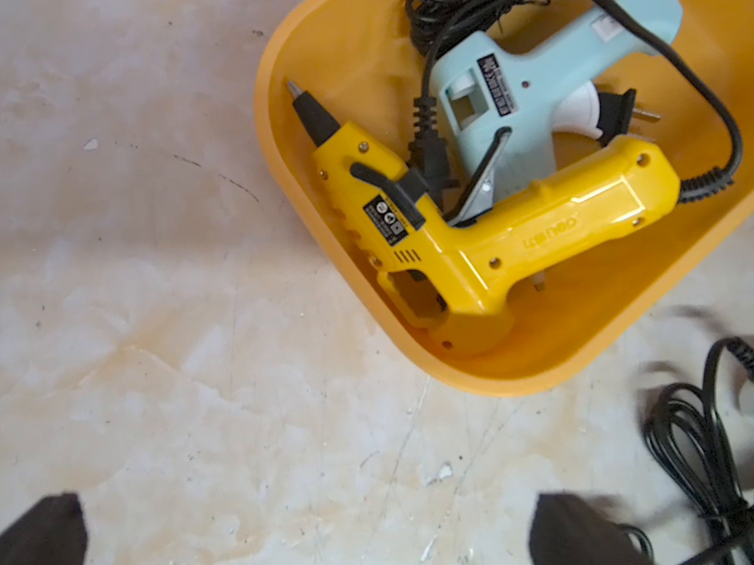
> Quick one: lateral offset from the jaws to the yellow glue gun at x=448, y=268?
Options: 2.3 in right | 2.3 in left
2.3 in right
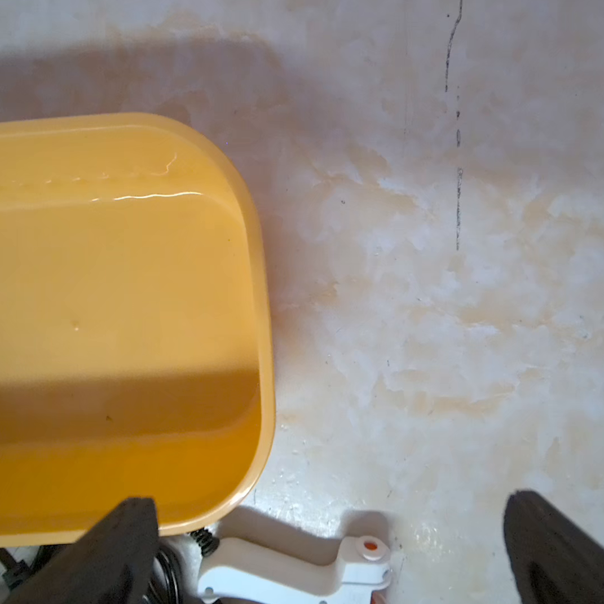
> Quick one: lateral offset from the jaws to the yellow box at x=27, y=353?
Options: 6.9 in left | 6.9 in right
6.9 in left
